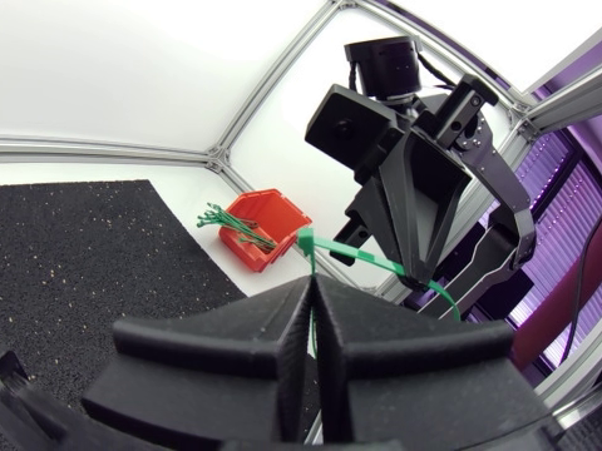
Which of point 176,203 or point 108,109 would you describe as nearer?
point 108,109

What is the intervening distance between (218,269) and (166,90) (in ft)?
1.500

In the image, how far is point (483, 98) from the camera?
4.88 inches

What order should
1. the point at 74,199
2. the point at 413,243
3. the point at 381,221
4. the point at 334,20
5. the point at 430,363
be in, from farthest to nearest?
the point at 334,20, the point at 74,199, the point at 381,221, the point at 413,243, the point at 430,363

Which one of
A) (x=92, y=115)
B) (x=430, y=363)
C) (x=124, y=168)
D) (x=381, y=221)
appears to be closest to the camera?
(x=430, y=363)

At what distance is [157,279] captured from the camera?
1.360 feet

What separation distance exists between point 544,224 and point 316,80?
245.4 cm

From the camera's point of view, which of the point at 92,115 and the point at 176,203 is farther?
the point at 176,203

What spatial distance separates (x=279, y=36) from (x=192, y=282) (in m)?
0.745

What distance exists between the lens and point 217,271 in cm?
53.9

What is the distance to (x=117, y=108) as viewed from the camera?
0.512 metres

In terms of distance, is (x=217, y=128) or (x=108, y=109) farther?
(x=217, y=128)

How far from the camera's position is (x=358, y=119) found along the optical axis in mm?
176

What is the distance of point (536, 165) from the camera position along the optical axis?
1891 mm

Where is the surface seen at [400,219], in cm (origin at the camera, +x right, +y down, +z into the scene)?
(4.5, -0.2, 12.4)

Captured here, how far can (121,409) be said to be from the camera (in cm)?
2.6

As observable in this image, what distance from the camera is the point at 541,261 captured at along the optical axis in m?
1.936

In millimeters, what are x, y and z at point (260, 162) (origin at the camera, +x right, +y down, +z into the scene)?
(-137, -209, 922)

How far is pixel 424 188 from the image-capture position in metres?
0.150

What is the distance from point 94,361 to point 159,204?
39.0 cm

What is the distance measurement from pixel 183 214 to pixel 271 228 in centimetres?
26.5

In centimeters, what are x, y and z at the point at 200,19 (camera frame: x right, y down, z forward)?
(-24.0, -46.7, 49.8)

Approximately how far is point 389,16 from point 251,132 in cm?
60.0
